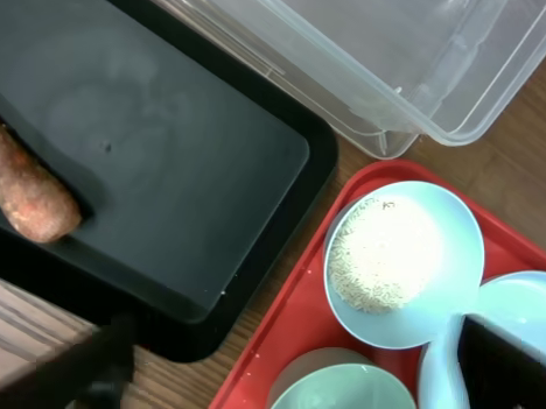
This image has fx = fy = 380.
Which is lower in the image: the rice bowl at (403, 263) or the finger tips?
the finger tips
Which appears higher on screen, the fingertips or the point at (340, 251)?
the point at (340, 251)
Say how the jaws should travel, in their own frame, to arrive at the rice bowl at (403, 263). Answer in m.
0.084 m right; 0.107 m down; 0.180 m forward
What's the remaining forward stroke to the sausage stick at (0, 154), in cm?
14.2 cm
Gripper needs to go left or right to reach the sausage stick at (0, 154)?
left
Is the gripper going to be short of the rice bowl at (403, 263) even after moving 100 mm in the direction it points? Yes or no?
yes
